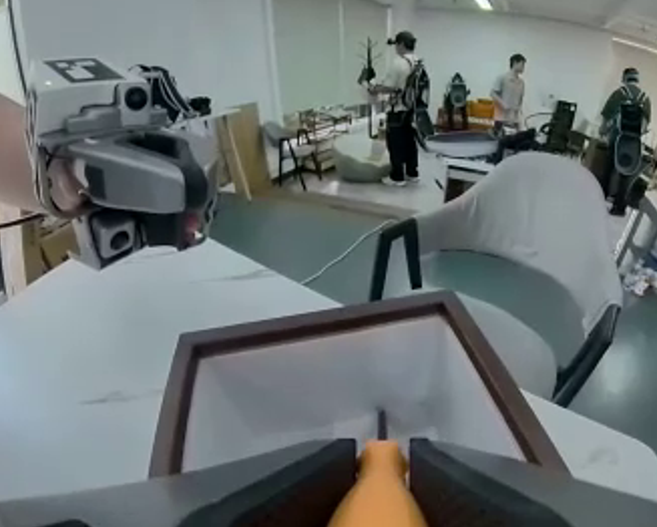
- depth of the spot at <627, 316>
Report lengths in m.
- 1.084 m
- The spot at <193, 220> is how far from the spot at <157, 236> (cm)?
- 4.3 cm
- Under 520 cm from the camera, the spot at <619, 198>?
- Yes
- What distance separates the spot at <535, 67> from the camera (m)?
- 4.236 m
